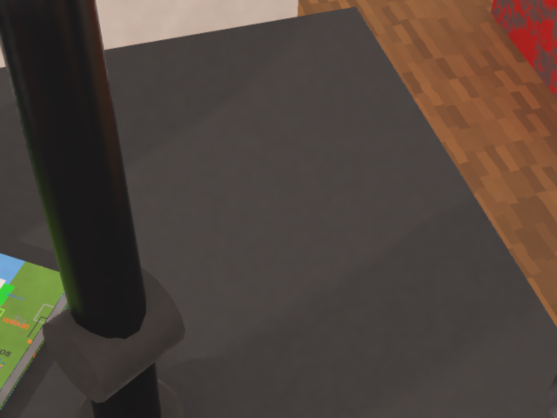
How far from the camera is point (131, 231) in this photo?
0.491 metres

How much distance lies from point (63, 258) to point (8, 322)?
231 millimetres

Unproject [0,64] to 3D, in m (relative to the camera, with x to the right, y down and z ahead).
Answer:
(-0.330, -0.172, 1.150)

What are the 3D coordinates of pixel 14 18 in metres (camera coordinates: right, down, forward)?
(-0.104, -0.075, 0.382)

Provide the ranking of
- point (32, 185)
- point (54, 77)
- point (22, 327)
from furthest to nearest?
point (32, 185) → point (22, 327) → point (54, 77)

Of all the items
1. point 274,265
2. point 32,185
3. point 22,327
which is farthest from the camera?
point 32,185

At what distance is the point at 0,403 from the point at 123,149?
0.262m

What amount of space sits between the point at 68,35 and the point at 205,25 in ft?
2.718

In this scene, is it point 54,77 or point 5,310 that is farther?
point 5,310

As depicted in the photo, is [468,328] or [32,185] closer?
[468,328]

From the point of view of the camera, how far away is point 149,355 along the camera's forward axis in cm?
54.3

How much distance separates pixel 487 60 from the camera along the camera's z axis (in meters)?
2.214

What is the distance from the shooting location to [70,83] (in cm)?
40.6

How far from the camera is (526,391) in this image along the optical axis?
2.255 ft

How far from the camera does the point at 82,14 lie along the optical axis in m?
0.391

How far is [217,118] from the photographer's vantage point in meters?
0.872

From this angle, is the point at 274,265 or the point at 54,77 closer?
the point at 54,77

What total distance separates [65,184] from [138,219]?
0.344 metres

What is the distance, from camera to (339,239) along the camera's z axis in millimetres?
779

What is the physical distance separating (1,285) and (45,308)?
4.2 centimetres

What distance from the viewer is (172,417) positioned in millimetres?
625

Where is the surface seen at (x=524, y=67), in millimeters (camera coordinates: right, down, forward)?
(558, -321, 2200)

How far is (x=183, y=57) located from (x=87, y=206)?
1.626 feet
